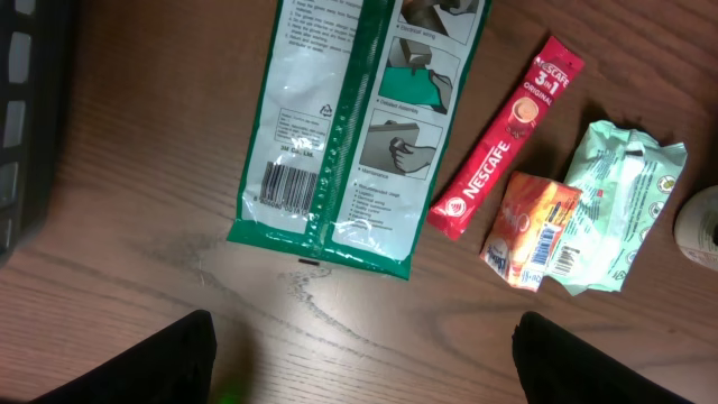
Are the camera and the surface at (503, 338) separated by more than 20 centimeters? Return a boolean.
true
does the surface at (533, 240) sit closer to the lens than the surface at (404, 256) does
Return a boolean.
true
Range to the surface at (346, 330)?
about 30.1 centimeters
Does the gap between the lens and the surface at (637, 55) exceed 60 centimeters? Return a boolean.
false
